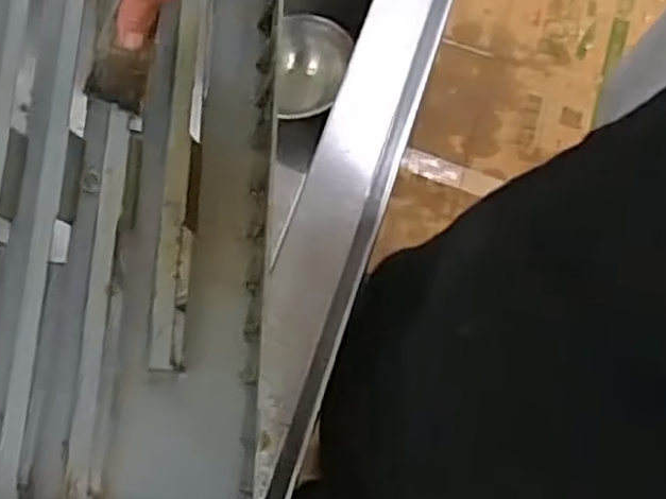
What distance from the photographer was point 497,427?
61.0 cm

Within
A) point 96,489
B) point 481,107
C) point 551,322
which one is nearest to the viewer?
point 96,489

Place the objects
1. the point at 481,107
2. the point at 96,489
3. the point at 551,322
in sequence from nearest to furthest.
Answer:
1. the point at 96,489
2. the point at 551,322
3. the point at 481,107

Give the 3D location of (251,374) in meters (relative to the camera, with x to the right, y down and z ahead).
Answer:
(-0.059, 0.085, 0.529)

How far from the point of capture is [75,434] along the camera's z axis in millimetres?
496

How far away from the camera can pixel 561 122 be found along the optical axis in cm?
157.5

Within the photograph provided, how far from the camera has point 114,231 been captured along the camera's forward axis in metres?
0.52

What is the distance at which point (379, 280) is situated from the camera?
2.151ft

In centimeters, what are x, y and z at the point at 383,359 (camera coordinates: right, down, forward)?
(3.8, 8.7, 63.7)

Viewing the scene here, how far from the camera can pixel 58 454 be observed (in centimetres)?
49.3

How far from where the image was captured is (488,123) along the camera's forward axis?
5.130 feet

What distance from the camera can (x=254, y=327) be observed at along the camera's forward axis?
538 millimetres

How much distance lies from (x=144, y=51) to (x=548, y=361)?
39.2 centimetres

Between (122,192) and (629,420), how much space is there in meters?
0.41

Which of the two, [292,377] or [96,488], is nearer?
[96,488]

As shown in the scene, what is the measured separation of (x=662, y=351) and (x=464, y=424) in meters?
0.16

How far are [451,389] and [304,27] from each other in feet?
1.77

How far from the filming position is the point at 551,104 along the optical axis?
1.59m

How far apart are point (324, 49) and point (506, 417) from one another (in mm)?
541

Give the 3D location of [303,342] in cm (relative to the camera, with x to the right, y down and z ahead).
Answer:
(-2.3, 6.4, 54.4)

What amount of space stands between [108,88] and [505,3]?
4.321ft

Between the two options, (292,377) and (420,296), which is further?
(420,296)

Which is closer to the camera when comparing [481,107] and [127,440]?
[127,440]
